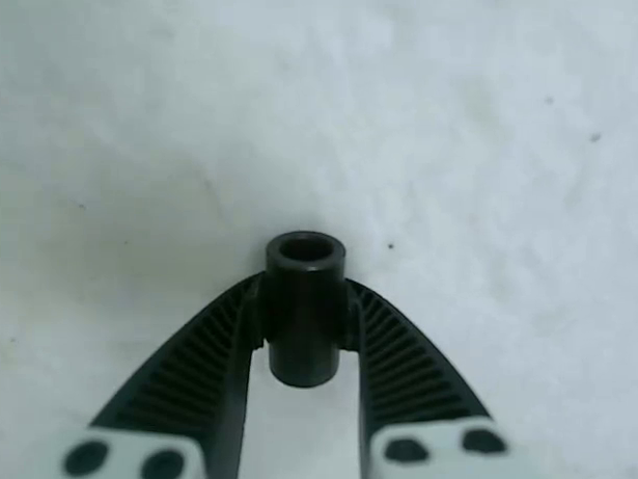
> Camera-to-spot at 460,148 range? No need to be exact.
about 4 inches
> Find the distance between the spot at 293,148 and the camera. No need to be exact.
about 4 inches
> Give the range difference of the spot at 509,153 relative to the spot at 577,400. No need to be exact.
about -1 inch
